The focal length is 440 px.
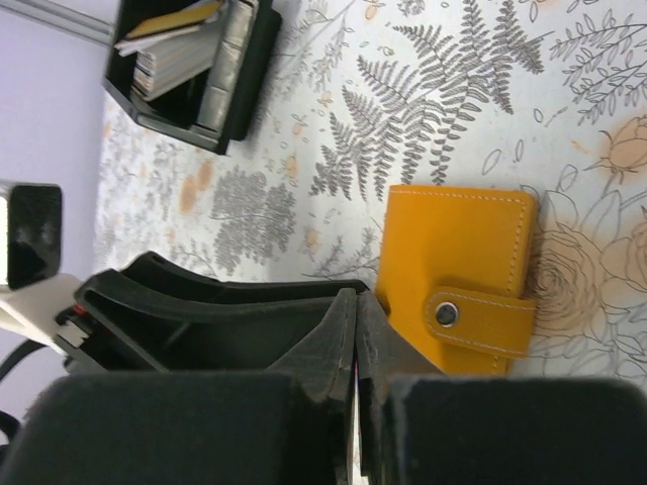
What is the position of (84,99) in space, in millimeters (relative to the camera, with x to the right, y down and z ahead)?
(-405, -243, 778)

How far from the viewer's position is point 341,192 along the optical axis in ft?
0.863

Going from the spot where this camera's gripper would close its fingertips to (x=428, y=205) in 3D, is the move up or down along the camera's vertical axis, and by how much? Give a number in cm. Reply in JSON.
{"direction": "up", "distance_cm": 3.6}

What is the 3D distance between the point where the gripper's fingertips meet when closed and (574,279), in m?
0.081

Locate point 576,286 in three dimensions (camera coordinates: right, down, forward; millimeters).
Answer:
(93, 16, 153)

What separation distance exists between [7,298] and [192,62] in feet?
0.870

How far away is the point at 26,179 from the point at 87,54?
0.796 ft

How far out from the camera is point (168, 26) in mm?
373

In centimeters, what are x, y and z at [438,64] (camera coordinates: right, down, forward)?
(5.7, -8.9, 21.3)

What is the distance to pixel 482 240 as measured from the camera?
0.166 metres

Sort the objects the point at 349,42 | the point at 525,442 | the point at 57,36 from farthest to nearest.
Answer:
the point at 57,36 > the point at 349,42 > the point at 525,442

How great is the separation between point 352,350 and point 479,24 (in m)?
0.174

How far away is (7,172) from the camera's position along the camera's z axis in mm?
708

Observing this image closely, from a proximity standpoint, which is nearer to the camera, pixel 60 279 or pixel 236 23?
pixel 60 279

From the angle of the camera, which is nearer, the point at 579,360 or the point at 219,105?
the point at 579,360

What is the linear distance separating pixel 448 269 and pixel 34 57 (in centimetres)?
82.7

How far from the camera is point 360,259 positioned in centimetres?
24.4

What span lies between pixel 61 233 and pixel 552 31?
0.233 metres

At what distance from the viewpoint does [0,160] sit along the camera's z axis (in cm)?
70.4

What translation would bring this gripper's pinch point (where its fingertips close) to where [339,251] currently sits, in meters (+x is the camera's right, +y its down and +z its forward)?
(-0.002, -0.015, 0.110)

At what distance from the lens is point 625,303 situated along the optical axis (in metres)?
0.140

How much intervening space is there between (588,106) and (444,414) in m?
0.166

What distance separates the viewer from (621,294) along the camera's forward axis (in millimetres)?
141

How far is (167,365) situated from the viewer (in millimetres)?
174

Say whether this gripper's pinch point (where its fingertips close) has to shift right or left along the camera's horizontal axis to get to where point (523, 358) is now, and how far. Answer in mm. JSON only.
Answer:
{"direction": "right", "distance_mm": 61}

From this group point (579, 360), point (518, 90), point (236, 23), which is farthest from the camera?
point (236, 23)

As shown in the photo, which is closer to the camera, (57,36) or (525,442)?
(525,442)
